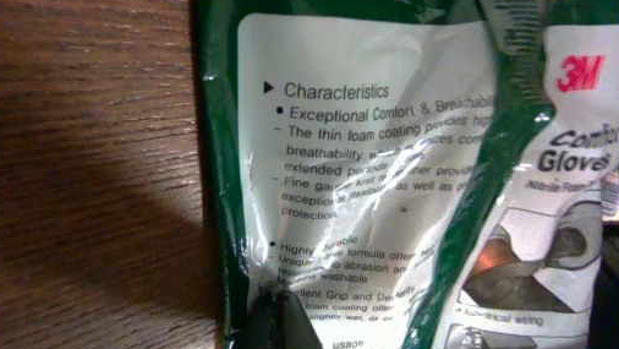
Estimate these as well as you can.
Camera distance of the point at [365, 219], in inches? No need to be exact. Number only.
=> 3
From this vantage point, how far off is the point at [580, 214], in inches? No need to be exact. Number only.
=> 4
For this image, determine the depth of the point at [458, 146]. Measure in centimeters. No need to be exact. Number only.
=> 8
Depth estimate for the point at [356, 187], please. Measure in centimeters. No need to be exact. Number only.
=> 8
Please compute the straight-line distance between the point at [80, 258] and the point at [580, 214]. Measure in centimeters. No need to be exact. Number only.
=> 11
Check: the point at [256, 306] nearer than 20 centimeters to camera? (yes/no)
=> Yes
